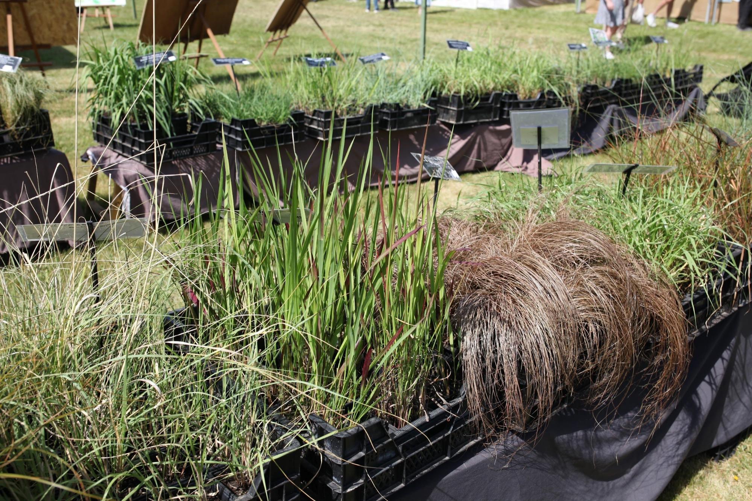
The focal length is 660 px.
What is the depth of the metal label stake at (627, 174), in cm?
235.2
